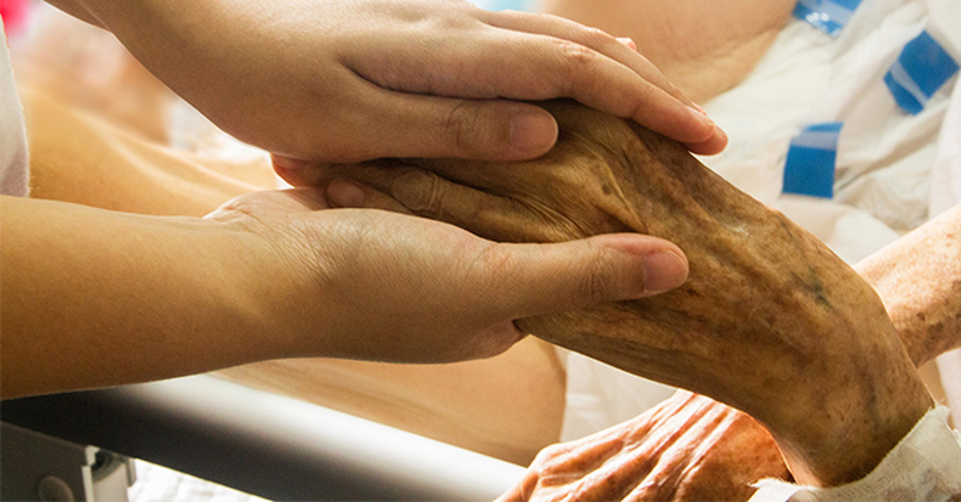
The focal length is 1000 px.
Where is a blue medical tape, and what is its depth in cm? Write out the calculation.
Location: (812, 161)
Edges: (802, 194), (825, 124)
Size in the image = √((825 - 802)² + (194 - 124)²) = 74 px
True size ≈ 3.0 cm
Depth = focal length · true size / size in the image = 1000 · 3.0 / 74 = 40.5 cm
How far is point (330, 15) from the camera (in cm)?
27.5
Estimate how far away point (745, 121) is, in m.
0.414
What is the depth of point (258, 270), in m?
0.231
